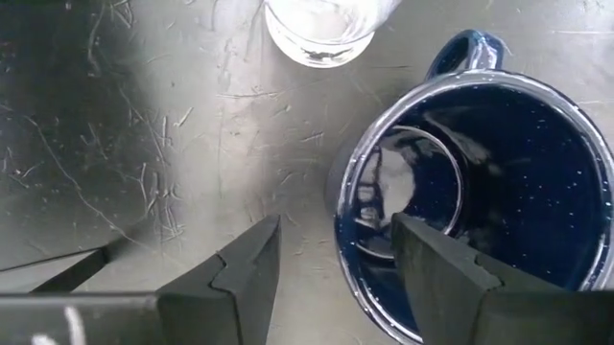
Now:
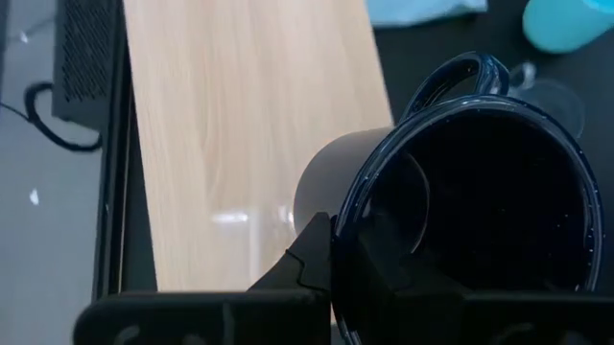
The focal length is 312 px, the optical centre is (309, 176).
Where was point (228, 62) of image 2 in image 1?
out of view
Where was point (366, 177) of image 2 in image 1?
moved
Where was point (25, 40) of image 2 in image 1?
out of view
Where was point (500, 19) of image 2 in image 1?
out of view
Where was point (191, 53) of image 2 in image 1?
out of view
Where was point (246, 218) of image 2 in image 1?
out of view
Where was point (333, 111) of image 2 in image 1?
out of view
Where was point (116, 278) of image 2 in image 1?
out of view
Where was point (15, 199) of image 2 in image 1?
out of view
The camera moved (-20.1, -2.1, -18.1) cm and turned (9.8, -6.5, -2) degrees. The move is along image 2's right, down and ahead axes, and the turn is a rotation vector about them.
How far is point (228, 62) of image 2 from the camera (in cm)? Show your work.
Same point in image 1: out of view, so can't triangulate
Depth ≈ 22.7 cm
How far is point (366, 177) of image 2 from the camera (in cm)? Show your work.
Same point in image 1: it moved, so can't triangulate
Depth ≈ 8.9 cm
